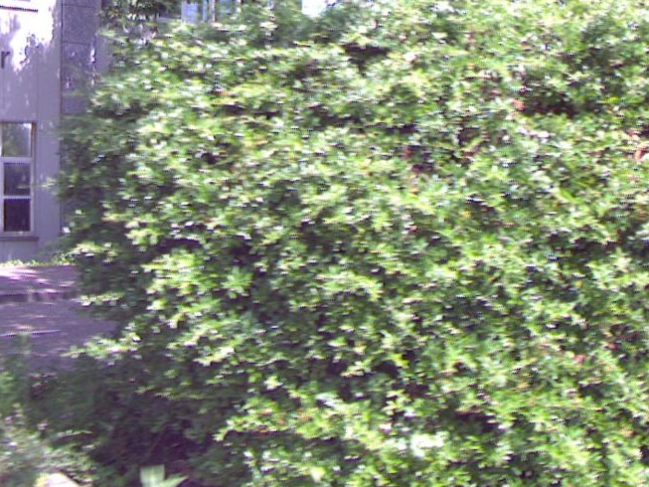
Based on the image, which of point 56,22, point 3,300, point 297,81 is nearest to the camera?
point 297,81

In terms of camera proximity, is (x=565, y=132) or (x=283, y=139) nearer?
(x=283, y=139)

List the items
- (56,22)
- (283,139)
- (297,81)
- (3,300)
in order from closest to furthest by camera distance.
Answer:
(283,139) → (297,81) → (3,300) → (56,22)

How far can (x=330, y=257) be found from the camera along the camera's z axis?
354 cm

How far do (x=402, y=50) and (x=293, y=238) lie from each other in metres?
0.90

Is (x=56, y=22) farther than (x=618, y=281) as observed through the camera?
Yes

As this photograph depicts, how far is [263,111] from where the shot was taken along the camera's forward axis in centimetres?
361

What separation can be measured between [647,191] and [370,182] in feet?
3.16

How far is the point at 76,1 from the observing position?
1019 inches

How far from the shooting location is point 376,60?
12.2ft

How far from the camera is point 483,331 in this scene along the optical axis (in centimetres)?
361

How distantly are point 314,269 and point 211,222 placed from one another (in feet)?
1.47

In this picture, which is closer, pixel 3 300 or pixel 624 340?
pixel 624 340

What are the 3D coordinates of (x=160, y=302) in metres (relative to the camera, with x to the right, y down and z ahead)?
(-0.61, 0.22, 3.65)

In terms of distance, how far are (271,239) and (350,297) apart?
13.0 inches

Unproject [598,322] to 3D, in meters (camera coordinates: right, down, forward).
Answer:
(0.92, 0.26, 3.74)

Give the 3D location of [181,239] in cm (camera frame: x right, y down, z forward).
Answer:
(-58, -1, 397)

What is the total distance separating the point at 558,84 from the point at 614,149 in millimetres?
311

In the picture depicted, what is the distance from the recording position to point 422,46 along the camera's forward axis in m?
3.88

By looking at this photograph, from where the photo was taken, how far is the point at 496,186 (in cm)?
371

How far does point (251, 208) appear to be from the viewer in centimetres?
354

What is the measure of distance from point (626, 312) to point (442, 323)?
619 millimetres

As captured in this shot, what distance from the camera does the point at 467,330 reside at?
11.9ft
